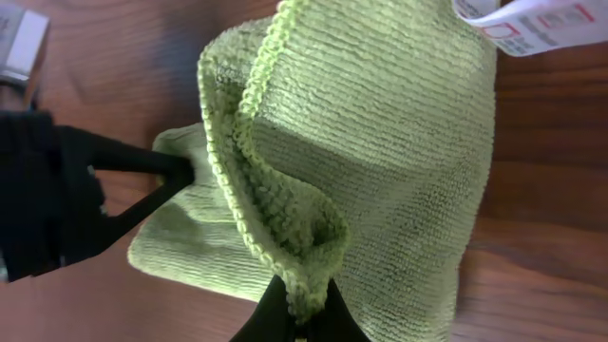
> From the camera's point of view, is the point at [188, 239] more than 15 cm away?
yes
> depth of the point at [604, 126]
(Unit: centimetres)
11.8 cm
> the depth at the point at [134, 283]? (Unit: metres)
0.233 m
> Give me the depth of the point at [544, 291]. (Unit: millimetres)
123 mm
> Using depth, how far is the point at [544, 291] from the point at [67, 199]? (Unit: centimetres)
20.5 cm
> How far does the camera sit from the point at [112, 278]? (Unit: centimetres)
24.5 cm
